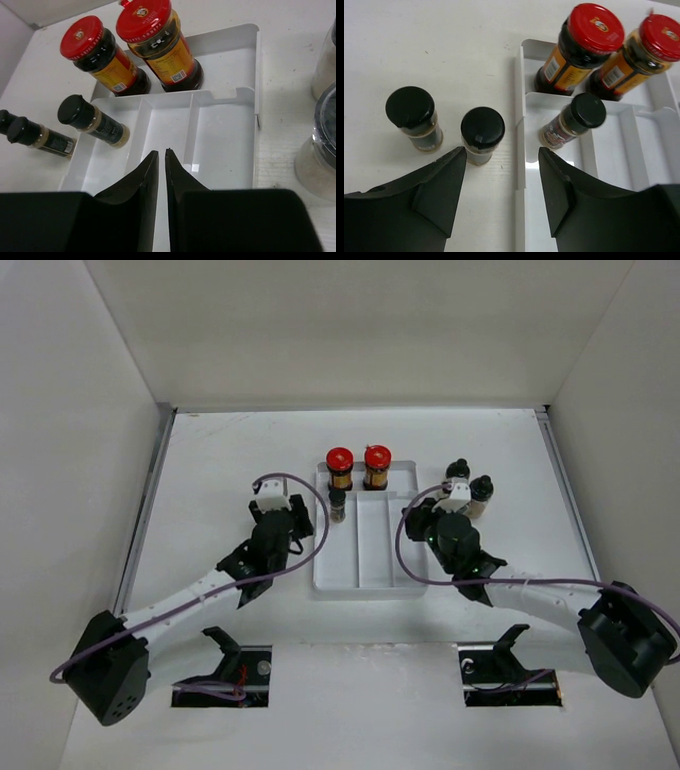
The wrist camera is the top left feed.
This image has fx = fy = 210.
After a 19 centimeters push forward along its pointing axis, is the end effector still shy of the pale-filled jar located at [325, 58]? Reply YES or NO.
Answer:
NO
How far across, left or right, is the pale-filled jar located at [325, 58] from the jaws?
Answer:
right: 14.9 centimeters
